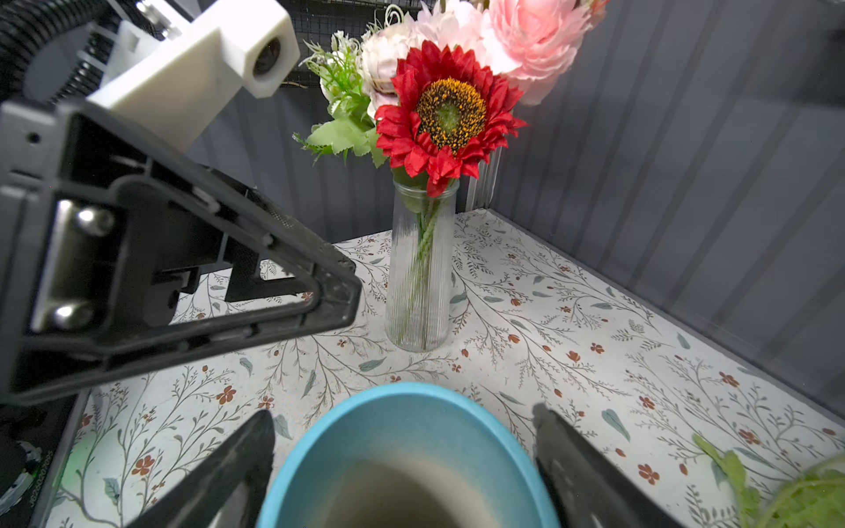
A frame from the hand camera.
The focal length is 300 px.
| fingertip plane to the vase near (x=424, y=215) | 226 mm. |
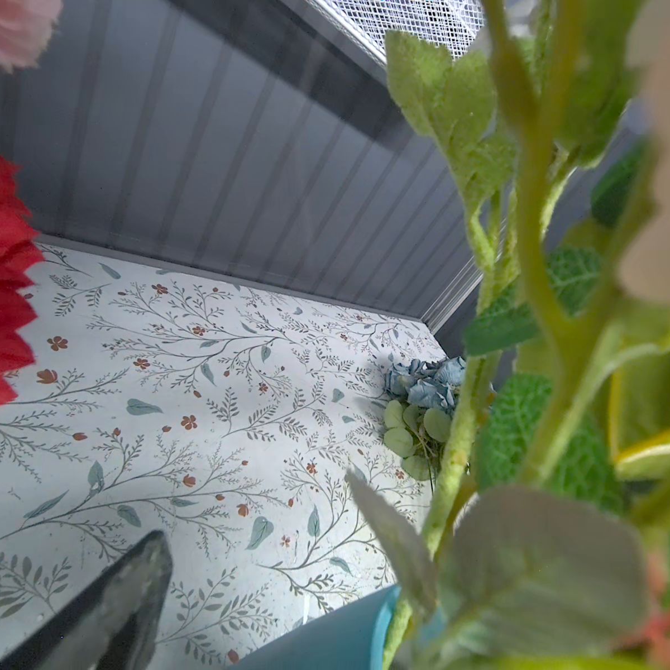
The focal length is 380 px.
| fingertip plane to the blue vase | 15 mm. |
